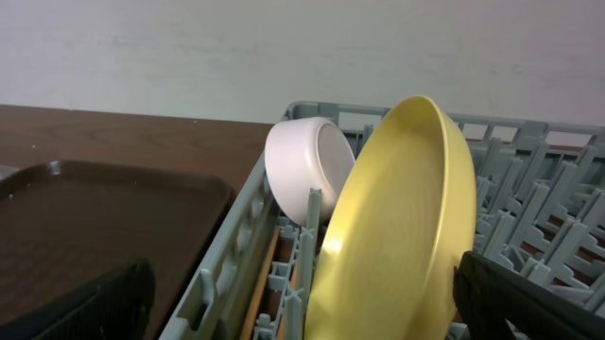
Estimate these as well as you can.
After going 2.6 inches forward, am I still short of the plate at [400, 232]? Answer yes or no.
Yes

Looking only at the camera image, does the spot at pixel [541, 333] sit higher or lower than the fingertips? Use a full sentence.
In the camera image, the spot at pixel [541, 333] appears lower than the fingertips.

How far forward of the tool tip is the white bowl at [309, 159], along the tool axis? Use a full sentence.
Depth-wise, along the approach, the white bowl at [309, 159] lies in front of the fingers by 0.186 metres.

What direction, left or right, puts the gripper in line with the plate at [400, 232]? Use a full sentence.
The side of the gripper that the plate at [400, 232] is on is the right.

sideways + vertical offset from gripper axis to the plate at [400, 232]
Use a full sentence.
To center the plate at [400, 232] on the tool axis, the gripper moves 0.067 metres to the right and 0.053 metres down.

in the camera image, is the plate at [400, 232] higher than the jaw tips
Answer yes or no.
Yes.

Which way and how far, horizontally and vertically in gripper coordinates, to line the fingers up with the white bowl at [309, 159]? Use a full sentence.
The sideways and vertical offset from the gripper's axis to the white bowl at [309, 159] is 0.008 metres to the right and 0.037 metres down.

